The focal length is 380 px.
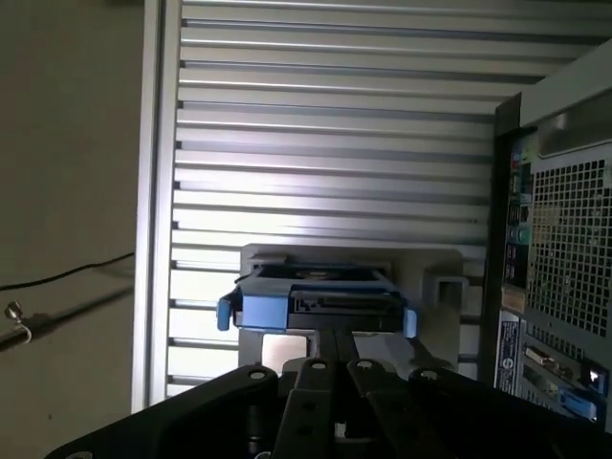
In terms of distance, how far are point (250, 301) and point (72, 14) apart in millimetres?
1390

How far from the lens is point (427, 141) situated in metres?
0.367

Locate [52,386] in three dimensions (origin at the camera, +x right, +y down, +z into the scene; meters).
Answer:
(-0.821, 0.492, 1.204)

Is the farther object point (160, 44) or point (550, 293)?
point (160, 44)

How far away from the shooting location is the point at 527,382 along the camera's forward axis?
337mm

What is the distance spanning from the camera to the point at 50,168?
1182 mm

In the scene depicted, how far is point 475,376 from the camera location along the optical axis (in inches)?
14.77

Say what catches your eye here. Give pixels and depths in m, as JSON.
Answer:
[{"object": "disk", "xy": [316, 305], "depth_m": 0.224}]

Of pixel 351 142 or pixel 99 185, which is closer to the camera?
pixel 351 142

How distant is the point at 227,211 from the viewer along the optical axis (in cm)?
37.6

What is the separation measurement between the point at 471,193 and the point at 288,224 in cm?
18.3

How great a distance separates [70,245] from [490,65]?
125.5 cm

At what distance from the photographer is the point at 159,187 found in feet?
1.242

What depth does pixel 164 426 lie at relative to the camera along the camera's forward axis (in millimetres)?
86

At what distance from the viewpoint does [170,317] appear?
1.253 ft

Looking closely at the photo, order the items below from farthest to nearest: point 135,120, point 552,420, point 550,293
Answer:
point 135,120 → point 550,293 → point 552,420

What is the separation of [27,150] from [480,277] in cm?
136.9

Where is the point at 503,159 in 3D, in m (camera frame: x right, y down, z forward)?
(0.182, -0.069, 0.348)
